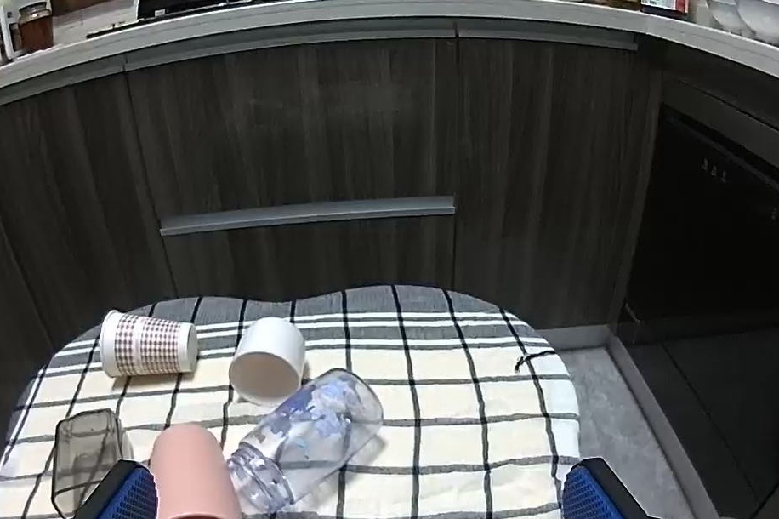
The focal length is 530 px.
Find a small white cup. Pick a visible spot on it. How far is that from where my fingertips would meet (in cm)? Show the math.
Where the fingertips would meet: pixel (363, 463), depth ≈ 12.9 cm
Small white cup: pixel (267, 358), depth ≈ 46.4 cm
Ahead = object depth - fingertip depth = 46.4 - 12.9 = 33.5 cm
Right of the fingertips ≈ -8.4 cm
Down from the fingertips ≈ -0.1 cm
Straight-line distance = sqrt(ahead^2 + right^2 + down^2) = sqrt(33.5^2 + (-8.4)^2 + (-0.1)^2) = 34.5 cm
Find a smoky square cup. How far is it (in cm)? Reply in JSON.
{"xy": [82, 459], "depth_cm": 37.3}
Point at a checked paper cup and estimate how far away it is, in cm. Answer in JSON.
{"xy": [146, 344], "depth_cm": 50.5}
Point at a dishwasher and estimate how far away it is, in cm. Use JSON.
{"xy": [760, 280], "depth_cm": 61.3}
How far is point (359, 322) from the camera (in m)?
0.595
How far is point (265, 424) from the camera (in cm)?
39.4
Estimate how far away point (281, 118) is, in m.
0.887
